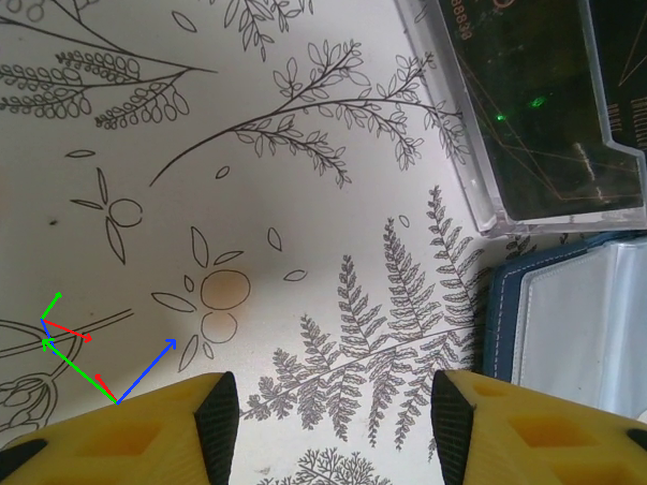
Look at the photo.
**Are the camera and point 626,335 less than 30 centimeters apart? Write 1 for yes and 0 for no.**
1

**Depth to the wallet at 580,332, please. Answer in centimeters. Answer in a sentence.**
The distance between the camera and the wallet at 580,332 comes out to 17.3 centimeters.

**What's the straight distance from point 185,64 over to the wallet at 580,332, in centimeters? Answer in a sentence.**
distance from point 185,64 to the wallet at 580,332 is roughly 17.8 centimeters

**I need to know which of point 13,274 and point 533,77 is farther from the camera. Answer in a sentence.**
Depth comparison of point 13,274 and point 533,77: the farther is point 533,77.

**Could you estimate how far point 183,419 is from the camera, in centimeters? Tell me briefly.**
Point 183,419 lies at roughly 6.9 centimeters from the camera.

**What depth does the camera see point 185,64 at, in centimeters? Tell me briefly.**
Point 185,64 is at a depth of 9.3 centimeters.

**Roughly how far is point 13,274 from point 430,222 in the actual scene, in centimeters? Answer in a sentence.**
The segment joining point 13,274 and point 430,222 has a length of 11.1 centimeters.

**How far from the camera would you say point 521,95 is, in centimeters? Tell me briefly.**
The range from the camera to point 521,95 is 11.0 centimeters.

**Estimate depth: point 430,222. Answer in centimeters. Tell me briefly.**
The range from the camera to point 430,222 is 13.5 centimeters.

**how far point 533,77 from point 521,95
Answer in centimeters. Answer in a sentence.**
Point 521,95 lies at a distance from point 533,77 of about 0.5 centimeters.

